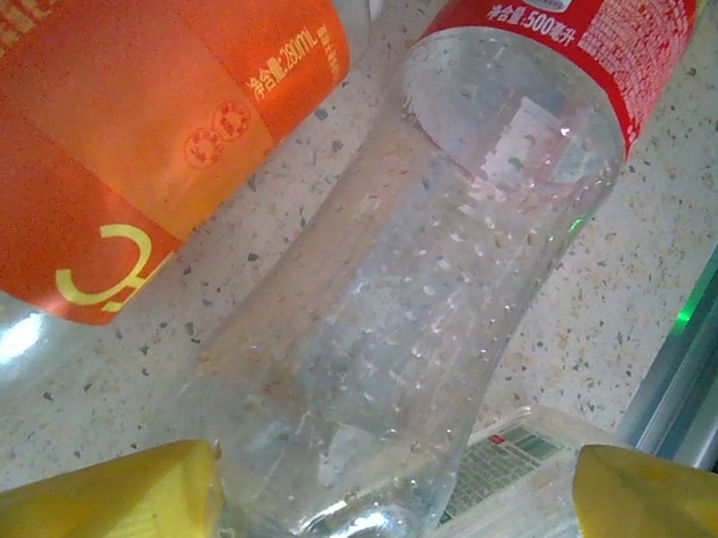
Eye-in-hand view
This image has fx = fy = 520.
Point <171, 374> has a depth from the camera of 5.6 in.
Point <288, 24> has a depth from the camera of 3.7 in.
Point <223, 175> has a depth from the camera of 4.0 in.
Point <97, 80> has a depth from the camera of 3.3 in.
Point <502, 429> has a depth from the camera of 6.4 in.
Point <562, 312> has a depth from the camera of 7.0 in.
